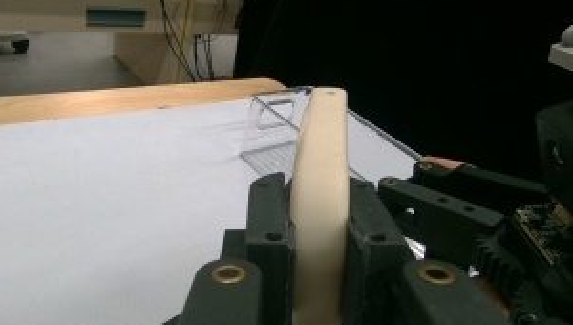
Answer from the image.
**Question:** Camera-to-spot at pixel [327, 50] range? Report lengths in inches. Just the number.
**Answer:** 58.0

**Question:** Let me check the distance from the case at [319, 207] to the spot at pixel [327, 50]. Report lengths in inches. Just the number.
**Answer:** 56.9

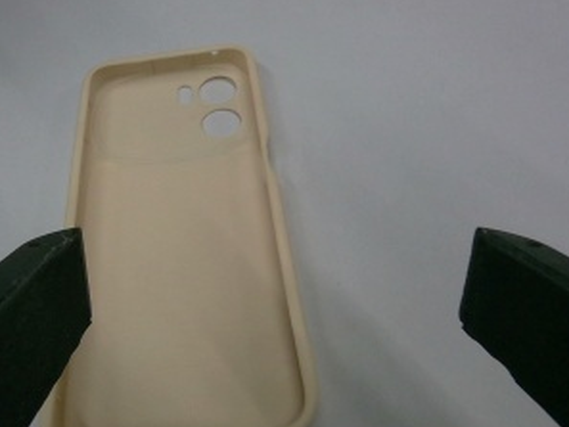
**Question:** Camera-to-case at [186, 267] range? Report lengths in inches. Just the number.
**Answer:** 5.8

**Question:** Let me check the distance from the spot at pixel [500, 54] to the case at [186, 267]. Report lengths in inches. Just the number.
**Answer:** 7.1

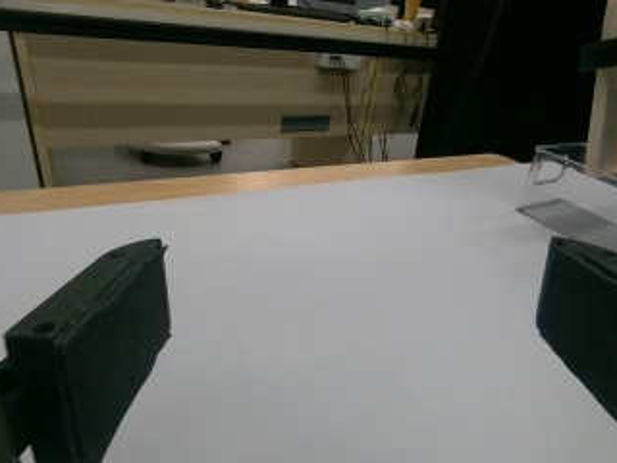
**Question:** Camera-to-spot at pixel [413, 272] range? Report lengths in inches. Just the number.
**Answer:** 13.1

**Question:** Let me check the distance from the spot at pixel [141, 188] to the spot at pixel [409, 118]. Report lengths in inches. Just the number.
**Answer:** 61.6

